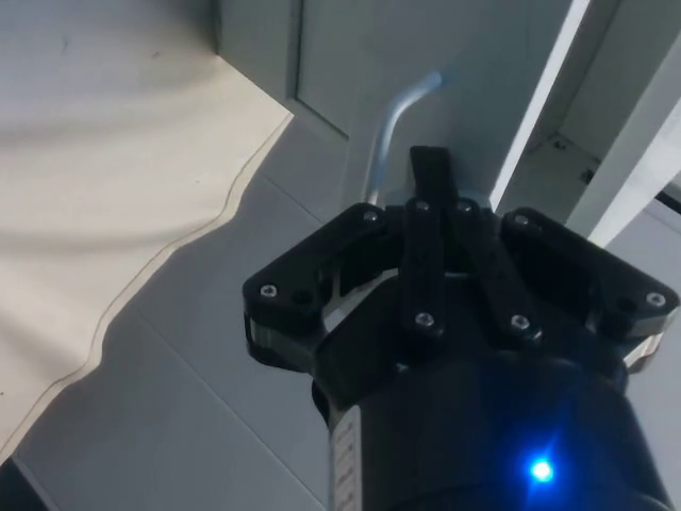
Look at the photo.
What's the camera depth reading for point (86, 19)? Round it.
44 cm
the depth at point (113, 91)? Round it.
50 cm
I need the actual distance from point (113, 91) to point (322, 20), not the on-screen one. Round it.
18 cm
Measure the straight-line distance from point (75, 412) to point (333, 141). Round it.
107 cm
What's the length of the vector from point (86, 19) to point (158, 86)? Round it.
9 cm
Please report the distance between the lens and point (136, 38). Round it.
48 cm
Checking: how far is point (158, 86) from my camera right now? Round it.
53 cm
